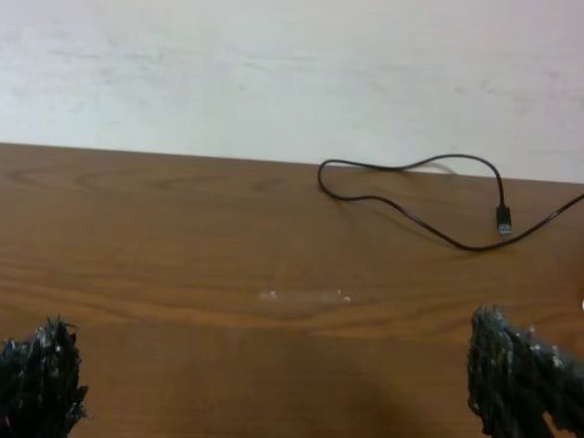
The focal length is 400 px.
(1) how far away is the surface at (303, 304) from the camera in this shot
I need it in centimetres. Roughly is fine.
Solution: Approx. 35 cm
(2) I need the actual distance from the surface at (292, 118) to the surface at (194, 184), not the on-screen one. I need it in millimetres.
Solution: Approx. 178 mm
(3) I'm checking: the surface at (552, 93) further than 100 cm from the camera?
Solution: Nope
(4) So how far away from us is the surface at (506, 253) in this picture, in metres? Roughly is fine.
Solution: Approx. 0.45 m
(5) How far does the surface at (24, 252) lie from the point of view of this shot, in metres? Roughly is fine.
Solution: Approx. 0.38 m
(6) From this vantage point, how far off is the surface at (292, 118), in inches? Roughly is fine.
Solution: Approx. 23 in
